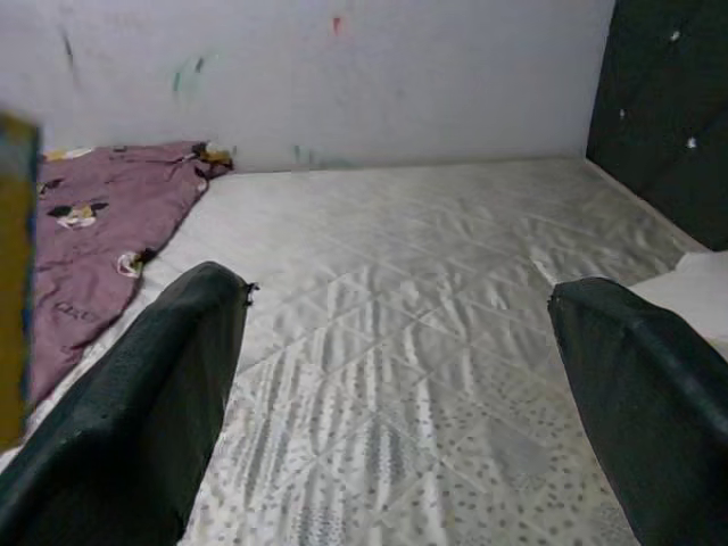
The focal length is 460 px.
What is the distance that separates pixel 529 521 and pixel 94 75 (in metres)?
1.48

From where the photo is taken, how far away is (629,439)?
0.08 metres

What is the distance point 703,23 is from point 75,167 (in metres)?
1.54

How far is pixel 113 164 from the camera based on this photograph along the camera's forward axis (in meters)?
1.33

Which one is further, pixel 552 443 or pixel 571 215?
pixel 571 215

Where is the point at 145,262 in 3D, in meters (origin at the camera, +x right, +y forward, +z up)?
(-0.464, 0.977, 0.010)

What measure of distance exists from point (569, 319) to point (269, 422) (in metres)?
0.57

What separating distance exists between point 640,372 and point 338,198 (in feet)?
3.81

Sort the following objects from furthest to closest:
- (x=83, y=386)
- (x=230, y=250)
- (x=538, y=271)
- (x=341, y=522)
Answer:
(x=230, y=250), (x=538, y=271), (x=341, y=522), (x=83, y=386)

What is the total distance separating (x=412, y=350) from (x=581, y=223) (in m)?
0.56

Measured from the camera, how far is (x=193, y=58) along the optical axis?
1.28m

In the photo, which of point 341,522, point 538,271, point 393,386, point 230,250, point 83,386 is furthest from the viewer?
point 230,250

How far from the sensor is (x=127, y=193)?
1.23m

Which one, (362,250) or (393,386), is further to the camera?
(362,250)

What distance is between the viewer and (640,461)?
0.238ft

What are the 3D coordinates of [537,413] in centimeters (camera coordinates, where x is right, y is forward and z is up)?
(22.1, 59.7, -18.8)

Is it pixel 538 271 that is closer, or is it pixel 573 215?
pixel 538 271

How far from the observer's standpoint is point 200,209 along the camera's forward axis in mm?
1200

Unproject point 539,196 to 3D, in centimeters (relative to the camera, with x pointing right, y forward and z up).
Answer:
(43.2, 115.3, 17.5)

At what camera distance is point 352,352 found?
2.327 feet

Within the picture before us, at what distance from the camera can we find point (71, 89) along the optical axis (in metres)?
1.33

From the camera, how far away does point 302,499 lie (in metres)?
0.51

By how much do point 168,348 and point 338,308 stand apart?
0.74 metres
